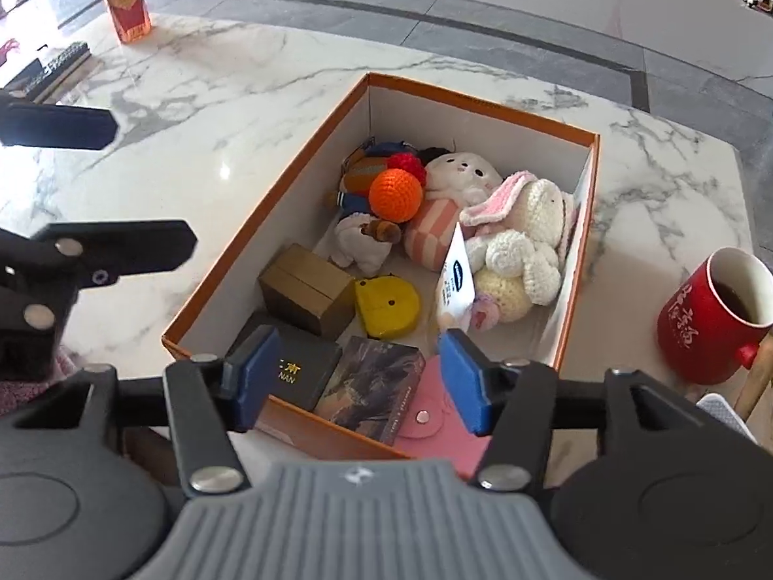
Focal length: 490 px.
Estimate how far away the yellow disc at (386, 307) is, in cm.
38.6
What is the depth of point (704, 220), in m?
0.457
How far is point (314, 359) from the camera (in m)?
0.338
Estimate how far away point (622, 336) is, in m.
0.376
